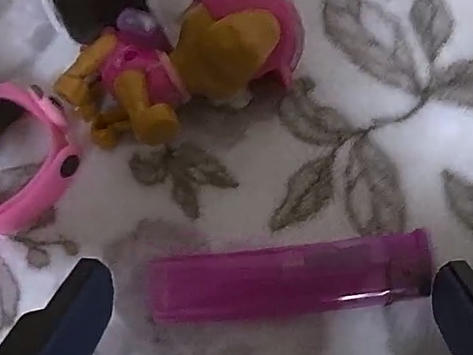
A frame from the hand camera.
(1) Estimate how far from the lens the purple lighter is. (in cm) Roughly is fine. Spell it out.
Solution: Twelve centimetres
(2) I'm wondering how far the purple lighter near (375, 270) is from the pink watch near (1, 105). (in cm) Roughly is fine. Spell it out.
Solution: Thirteen centimetres
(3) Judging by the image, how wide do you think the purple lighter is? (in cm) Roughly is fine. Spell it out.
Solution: Two centimetres
